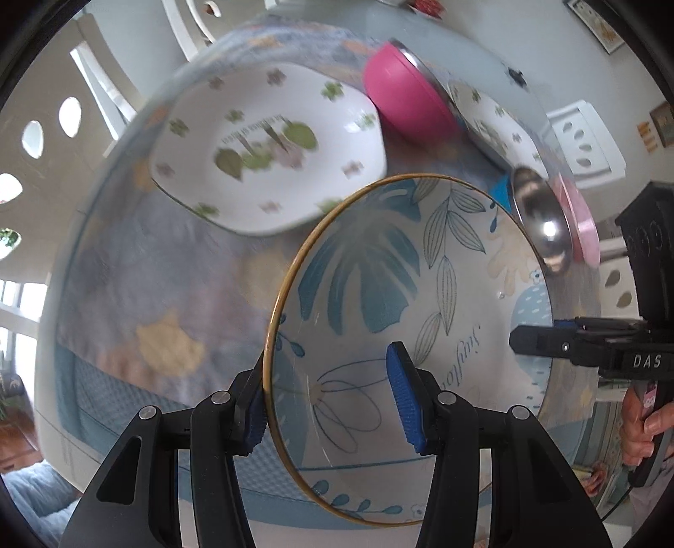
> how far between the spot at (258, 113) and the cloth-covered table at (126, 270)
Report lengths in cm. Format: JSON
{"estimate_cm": 18.2}
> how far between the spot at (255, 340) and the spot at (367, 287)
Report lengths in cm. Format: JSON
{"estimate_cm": 8.9}
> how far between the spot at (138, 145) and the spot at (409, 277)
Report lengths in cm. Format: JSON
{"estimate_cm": 26.3}
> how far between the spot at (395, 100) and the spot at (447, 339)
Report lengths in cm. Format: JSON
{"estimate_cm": 18.8}
